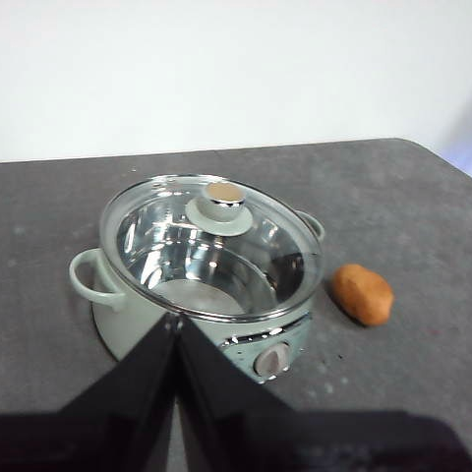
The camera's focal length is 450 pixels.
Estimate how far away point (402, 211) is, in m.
0.836
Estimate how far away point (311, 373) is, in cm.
52.4
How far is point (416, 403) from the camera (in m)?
0.510
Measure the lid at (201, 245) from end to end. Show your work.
True size ~ 23.5 cm
Opposite edges: (100, 230), (321, 265)
Size in the image = sqrt((321 - 100)**2 + (265 - 230)**2) = 224 px
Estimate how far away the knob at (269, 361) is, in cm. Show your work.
True size ~ 3.9 cm
Opposite edges: (254, 369), (289, 352)
Size in the image = sqrt((289 - 254)**2 + (369 - 352)**2) = 39 px
Depth = focal length * true size / size in the image = 450 * 3.9 / 39 = 45.0 cm
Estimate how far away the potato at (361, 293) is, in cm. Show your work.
True size ~ 8.4 cm
Opposite edges: (333, 276), (389, 310)
Size in the image = sqrt((389 - 333)**2 + (310 - 276)**2) = 66 px
Depth = focal length * true size / size in the image = 450 * 8.4 / 66 = 57.3 cm
